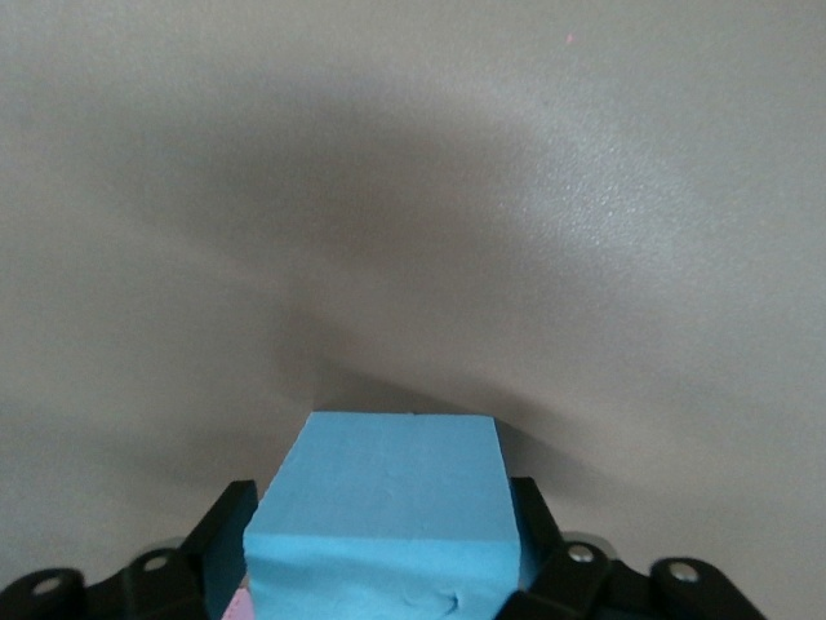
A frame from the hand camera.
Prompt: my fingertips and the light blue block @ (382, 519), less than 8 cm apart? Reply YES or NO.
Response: YES

